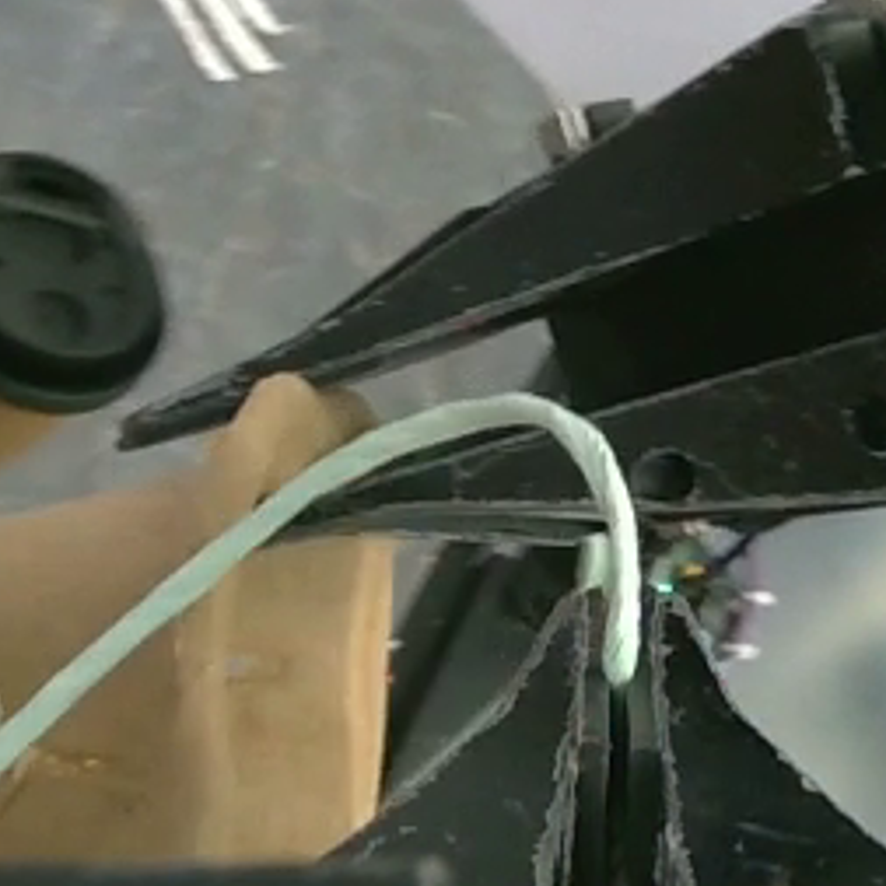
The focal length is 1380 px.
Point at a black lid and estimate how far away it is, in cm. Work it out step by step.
Position in the image: (22, 274)
Edges: (22, 155), (22, 404)
Size in the image = 404 - 155 = 249 px
Real size ~ 7.9 cm
Depth = focal length * real size / size in the image = 1380 * 7.9 / 249 = 43.8 cm
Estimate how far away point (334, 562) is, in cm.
21.9
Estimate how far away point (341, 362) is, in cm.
19.7
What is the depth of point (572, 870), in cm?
7.7
